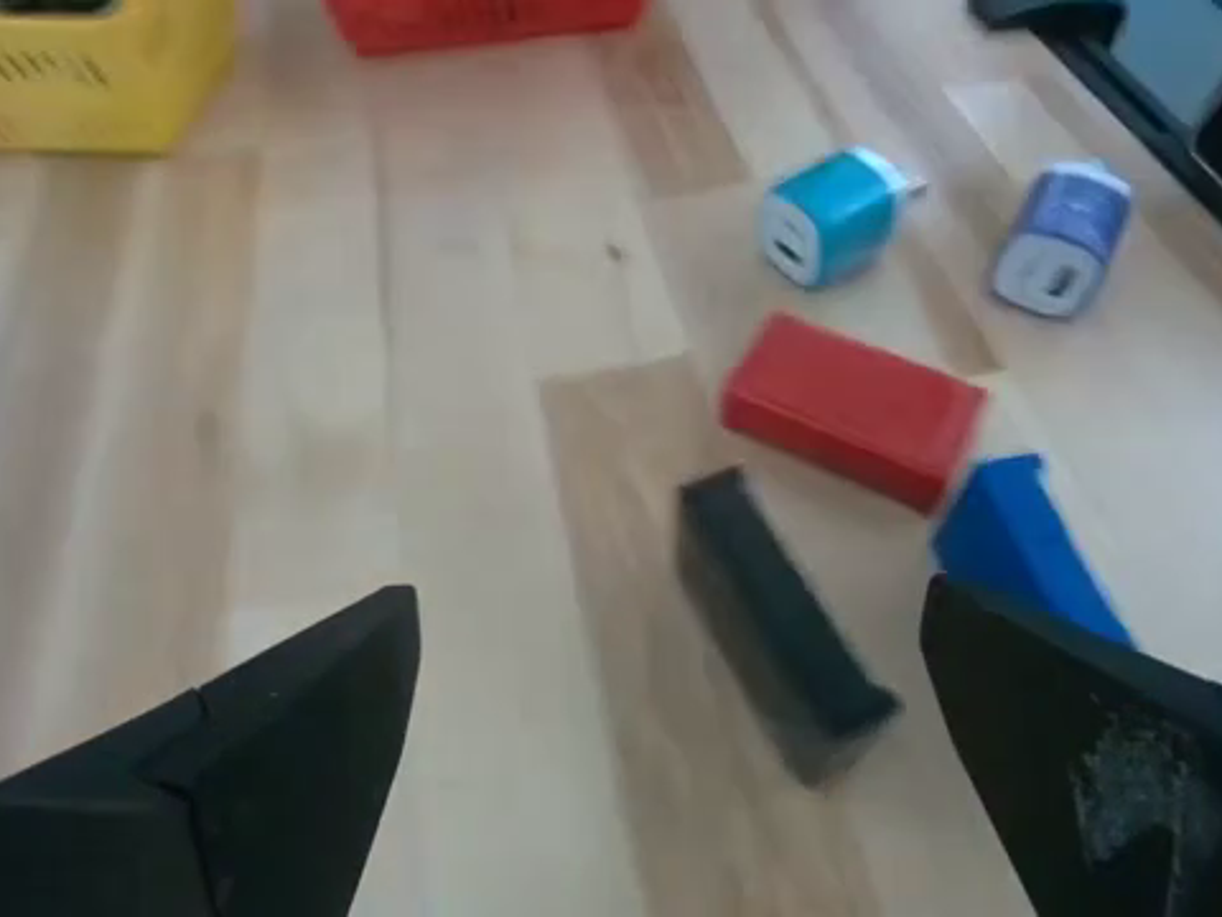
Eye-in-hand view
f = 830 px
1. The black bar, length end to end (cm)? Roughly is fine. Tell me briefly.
I make the black bar about 6 cm.
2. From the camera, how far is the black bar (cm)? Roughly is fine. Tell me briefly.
16 cm.
